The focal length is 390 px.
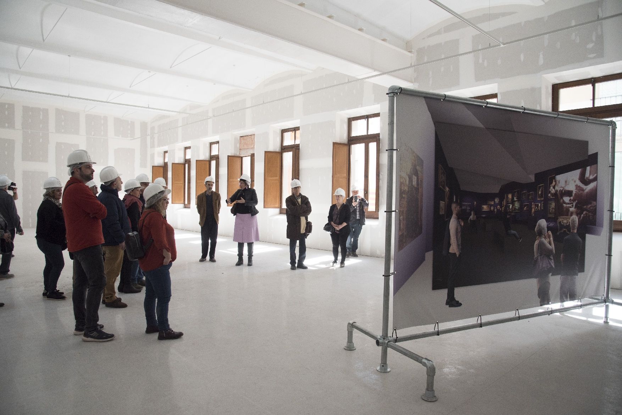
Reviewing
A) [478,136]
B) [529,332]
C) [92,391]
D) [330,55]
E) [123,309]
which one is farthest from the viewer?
[330,55]

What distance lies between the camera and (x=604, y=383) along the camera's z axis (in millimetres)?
2555

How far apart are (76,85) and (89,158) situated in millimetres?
10294

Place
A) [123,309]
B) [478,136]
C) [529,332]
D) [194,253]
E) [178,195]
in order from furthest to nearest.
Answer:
[178,195], [194,253], [123,309], [529,332], [478,136]

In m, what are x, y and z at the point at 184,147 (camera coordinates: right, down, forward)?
(-4.64, -2.21, 14.33)

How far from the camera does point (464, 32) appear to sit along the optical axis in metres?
6.68

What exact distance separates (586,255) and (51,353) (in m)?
4.52

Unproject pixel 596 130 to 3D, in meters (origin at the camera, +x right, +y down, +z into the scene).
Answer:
(2.57, -0.69, 3.52)

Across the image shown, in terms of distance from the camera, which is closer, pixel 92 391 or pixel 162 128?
pixel 92 391

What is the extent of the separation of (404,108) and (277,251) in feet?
21.6

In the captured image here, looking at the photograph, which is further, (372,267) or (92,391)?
(372,267)

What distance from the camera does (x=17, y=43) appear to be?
732cm

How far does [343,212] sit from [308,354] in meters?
3.75

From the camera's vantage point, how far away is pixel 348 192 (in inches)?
345

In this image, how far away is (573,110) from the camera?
580 cm

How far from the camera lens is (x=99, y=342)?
3.20m

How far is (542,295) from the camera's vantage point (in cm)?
321

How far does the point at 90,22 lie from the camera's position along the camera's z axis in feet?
23.2

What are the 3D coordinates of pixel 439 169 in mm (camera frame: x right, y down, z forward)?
(878, -256, 2668)

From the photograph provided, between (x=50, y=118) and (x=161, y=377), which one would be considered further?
(x=50, y=118)

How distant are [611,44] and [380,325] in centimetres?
488

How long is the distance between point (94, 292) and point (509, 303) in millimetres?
3267

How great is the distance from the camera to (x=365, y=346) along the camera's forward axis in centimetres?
319
